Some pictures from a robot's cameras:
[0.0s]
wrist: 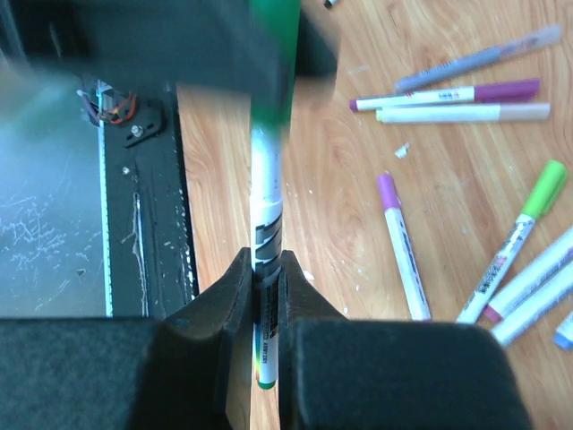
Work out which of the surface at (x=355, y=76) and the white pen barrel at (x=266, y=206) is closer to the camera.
the white pen barrel at (x=266, y=206)

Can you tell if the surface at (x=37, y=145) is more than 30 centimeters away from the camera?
yes

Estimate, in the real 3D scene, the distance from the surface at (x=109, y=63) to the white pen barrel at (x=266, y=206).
6.4 centimeters

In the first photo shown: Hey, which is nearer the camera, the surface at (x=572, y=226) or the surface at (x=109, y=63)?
the surface at (x=109, y=63)

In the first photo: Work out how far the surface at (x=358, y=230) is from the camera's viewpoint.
29.6 centimeters

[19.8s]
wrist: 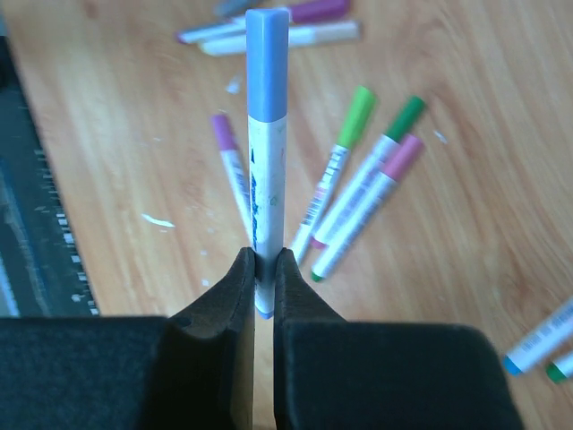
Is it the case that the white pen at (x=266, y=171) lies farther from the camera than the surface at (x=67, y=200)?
no

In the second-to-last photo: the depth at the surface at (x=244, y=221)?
34.8 centimeters

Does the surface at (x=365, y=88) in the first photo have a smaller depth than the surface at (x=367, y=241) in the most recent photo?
no

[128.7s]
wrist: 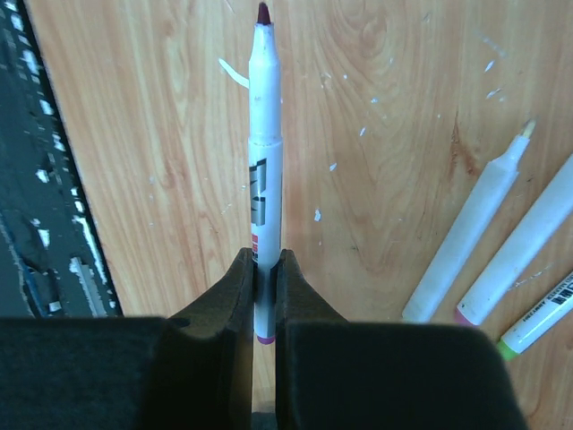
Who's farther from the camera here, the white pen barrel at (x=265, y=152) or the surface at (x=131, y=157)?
the surface at (x=131, y=157)

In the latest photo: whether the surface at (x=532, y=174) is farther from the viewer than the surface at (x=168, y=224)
no

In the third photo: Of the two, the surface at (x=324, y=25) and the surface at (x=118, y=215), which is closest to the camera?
the surface at (x=324, y=25)

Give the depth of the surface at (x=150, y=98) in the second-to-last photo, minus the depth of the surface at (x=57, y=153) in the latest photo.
10.9 centimeters

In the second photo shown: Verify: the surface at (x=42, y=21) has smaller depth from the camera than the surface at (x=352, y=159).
no

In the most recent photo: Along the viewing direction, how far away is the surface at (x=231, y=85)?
16.3 centimeters

